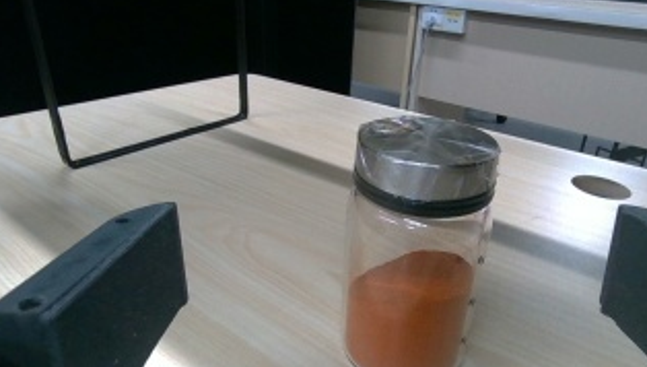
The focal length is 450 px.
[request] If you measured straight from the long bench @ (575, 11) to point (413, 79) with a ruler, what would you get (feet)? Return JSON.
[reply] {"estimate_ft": 2.0}
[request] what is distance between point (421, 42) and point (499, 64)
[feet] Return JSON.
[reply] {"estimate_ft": 1.0}
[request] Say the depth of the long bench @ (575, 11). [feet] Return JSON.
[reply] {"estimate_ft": 4.4}
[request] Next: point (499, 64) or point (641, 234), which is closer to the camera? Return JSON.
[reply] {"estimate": "point (641, 234)"}
